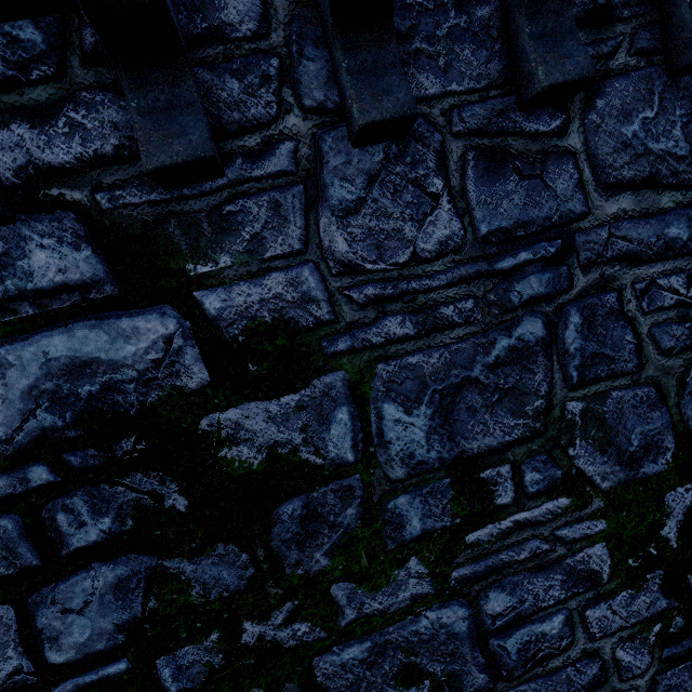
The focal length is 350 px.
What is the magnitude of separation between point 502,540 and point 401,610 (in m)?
0.79

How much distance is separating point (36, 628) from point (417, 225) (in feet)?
10.0

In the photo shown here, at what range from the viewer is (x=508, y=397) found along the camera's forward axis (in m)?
2.17

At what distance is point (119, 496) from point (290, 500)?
917 mm

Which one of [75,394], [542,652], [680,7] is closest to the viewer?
[75,394]

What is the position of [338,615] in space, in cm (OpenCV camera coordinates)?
(-4, 168, 215)

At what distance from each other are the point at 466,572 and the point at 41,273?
2986 mm

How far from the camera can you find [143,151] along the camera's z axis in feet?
5.04

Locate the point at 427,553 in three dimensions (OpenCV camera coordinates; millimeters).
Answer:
(519, 1317, 2201)

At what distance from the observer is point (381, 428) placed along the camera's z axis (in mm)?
2061

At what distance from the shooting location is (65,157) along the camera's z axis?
5.45 feet

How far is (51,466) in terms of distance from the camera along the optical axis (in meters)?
1.80

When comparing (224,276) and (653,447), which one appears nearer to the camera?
(224,276)

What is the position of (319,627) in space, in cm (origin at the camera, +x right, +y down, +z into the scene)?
(-16, 174, 214)

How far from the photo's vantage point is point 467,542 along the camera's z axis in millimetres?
2238

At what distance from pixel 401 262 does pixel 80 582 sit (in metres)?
2.50

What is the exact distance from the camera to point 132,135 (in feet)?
5.56

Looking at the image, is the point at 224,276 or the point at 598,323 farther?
the point at 598,323

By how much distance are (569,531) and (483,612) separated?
79cm

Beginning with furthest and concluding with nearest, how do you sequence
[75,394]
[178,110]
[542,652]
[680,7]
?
[542,652]
[680,7]
[75,394]
[178,110]

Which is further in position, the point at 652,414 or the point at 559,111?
the point at 652,414

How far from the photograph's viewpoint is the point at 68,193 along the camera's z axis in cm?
168

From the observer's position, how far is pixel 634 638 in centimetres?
254
